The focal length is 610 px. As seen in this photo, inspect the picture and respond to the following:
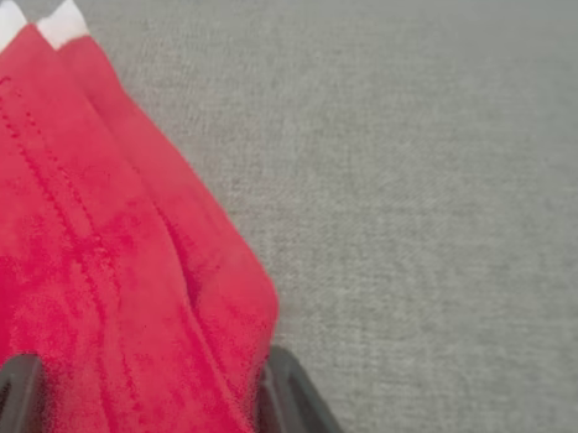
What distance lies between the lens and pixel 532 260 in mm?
116

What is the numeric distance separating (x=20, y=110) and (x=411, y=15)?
0.096 metres

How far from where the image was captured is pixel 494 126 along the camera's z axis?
0.450ft

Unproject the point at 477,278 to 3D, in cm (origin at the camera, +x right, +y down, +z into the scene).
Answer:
(3.1, 1.1, 11.2)

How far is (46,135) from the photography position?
0.130 m

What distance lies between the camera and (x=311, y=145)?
0.441 feet

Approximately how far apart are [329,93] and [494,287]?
58mm

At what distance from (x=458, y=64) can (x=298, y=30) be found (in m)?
0.038

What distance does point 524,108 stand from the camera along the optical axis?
141 mm

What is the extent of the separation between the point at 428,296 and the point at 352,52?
69mm

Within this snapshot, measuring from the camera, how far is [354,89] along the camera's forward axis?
0.146 meters

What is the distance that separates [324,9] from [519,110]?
0.055 meters

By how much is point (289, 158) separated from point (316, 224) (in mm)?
18

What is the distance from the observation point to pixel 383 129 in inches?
5.41

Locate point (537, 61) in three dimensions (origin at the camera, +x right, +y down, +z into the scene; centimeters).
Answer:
(5.1, -3.2, 15.1)

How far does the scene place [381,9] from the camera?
6.59 inches

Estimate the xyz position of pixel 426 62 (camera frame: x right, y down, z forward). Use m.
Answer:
(0.029, -0.033, 0.151)

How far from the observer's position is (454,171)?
0.423 ft
